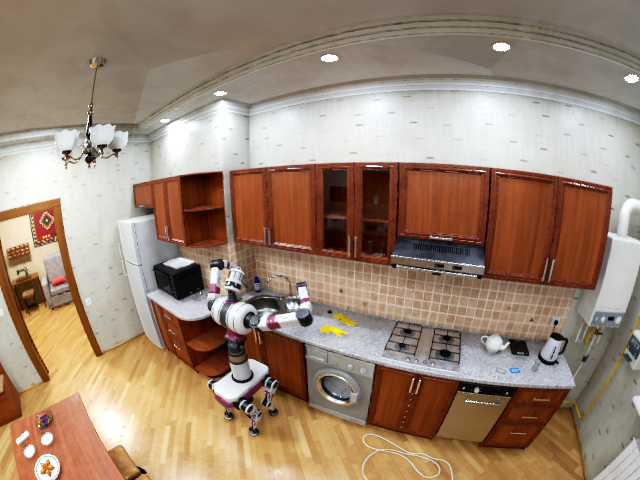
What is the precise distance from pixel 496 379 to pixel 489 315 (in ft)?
1.985

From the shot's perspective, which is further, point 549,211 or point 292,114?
point 292,114

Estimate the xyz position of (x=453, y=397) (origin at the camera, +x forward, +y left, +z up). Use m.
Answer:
(1.447, -0.999, -1.178)

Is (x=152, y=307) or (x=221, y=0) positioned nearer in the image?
(x=221, y=0)

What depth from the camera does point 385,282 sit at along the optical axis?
210.7cm

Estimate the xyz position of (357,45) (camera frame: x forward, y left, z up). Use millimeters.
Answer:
(1168, -221, 1145)

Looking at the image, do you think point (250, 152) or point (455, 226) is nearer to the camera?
point (455, 226)

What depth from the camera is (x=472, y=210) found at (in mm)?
1383

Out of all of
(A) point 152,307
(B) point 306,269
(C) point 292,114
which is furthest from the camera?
(A) point 152,307

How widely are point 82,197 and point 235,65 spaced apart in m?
2.574

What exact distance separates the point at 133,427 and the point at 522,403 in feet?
11.135

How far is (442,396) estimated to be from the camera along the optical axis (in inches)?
57.38

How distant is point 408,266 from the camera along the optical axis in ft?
5.008

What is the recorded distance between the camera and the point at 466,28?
0.813m

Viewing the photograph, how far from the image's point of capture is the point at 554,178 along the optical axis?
1.047 metres

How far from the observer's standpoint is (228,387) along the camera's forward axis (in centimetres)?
171.7

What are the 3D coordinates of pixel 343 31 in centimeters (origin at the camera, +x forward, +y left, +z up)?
(109.3, -13.4, 119.1)

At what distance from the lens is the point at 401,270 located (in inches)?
79.29

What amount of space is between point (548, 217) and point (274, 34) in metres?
2.011

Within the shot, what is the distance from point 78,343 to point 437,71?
5.574 metres

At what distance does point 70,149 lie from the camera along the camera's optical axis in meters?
0.813

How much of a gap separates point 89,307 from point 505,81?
499.4 centimetres

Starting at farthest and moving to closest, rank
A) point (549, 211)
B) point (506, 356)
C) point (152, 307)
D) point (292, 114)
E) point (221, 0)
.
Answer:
1. point (152, 307)
2. point (292, 114)
3. point (506, 356)
4. point (549, 211)
5. point (221, 0)
